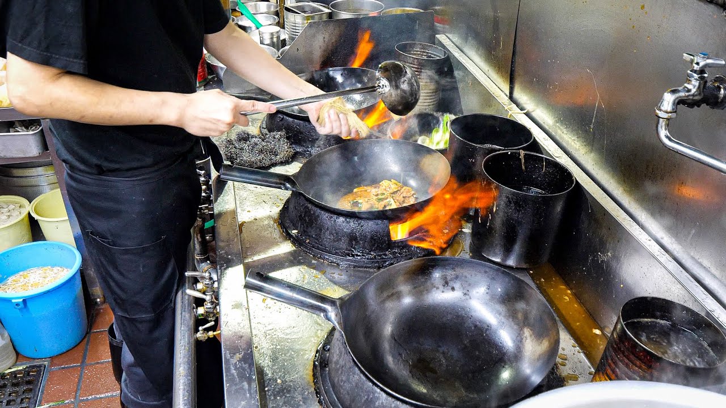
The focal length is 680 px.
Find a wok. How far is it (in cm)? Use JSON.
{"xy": [438, 331], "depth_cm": 111.5}
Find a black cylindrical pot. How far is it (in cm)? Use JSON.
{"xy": [521, 208], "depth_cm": 114.6}
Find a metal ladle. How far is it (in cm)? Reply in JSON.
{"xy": [387, 88], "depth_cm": 142.4}
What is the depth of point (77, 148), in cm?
121.9
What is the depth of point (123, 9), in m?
1.115
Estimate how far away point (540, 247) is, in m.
1.189
